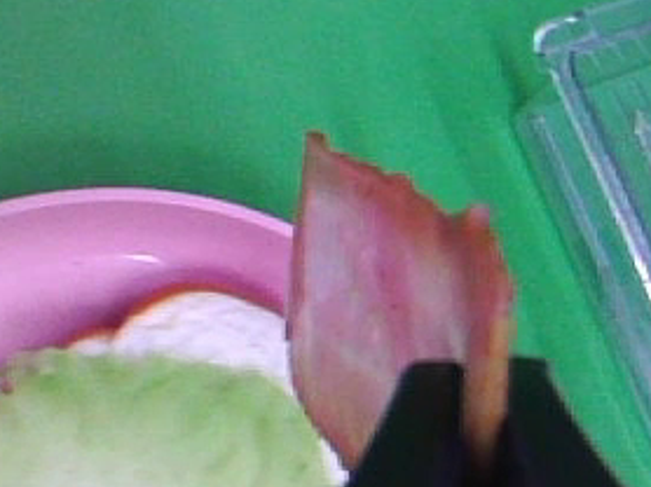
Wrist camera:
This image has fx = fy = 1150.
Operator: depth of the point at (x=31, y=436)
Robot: 0.295 m.
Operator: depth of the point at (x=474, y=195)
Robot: 0.375 m.
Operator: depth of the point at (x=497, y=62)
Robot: 0.390 m.
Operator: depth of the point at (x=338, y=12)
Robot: 0.376 m.
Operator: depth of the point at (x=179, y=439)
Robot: 0.304 m.
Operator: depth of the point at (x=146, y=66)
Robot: 0.352 m.
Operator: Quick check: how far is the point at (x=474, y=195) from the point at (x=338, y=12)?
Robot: The distance is about 0.075 m.
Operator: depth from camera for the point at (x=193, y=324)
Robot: It's 0.316 m away.
